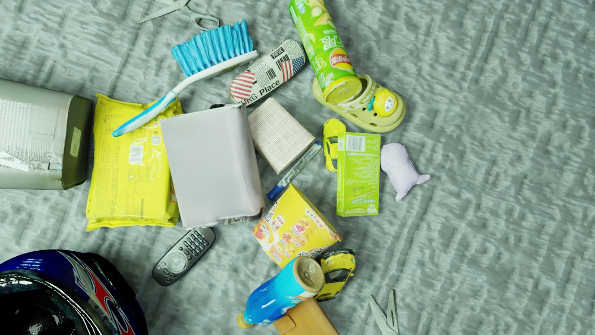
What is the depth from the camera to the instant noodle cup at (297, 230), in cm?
75.8
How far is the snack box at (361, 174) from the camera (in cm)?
80.6
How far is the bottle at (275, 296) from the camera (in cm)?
72.1
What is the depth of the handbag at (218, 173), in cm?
73.6
